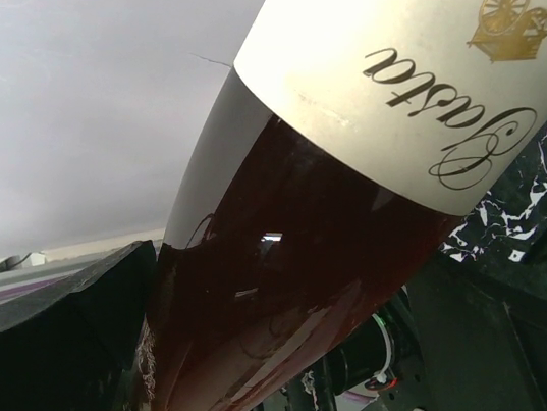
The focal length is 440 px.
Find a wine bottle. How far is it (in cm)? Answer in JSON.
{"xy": [421, 45], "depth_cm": 7.0}
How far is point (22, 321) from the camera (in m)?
0.08
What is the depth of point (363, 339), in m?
0.35
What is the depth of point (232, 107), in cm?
8.7
